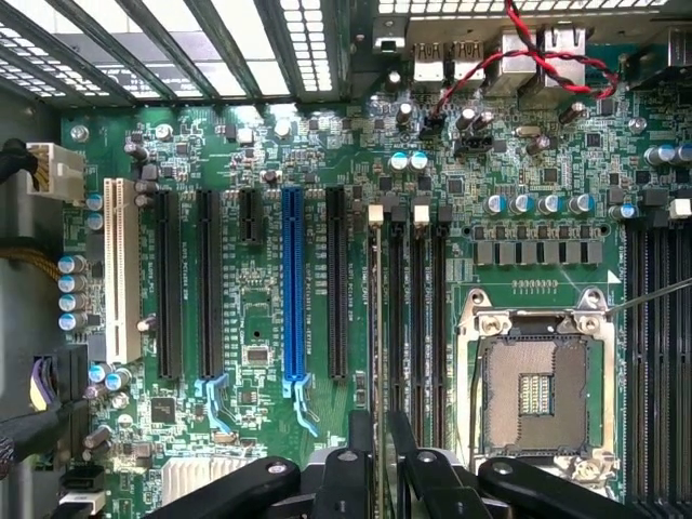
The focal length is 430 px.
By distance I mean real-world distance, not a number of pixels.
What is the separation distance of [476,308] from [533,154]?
0.079 m

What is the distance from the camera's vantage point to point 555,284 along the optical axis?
0.205 meters

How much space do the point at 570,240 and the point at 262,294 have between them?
0.151 m

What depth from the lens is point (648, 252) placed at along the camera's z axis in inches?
8.00

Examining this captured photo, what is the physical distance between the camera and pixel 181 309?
20.8 cm

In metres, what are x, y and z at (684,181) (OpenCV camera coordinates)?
(0.164, -0.040, 0.203)

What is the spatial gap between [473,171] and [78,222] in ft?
0.640

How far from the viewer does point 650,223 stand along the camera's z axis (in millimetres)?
188

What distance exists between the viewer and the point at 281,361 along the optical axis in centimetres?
20.9

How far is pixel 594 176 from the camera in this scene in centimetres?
20.4

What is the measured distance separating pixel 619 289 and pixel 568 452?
8.3cm

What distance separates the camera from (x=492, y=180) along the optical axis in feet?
0.674

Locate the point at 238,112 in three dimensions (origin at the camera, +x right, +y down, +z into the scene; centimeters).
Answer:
(-5.2, -7.4, 20.8)

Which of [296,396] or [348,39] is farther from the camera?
[296,396]

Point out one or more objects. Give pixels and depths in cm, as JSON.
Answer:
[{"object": "ram", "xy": [376, 324], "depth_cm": 19.6}]

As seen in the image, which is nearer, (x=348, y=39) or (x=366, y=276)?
(x=348, y=39)

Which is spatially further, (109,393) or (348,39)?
(109,393)

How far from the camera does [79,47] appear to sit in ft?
0.504
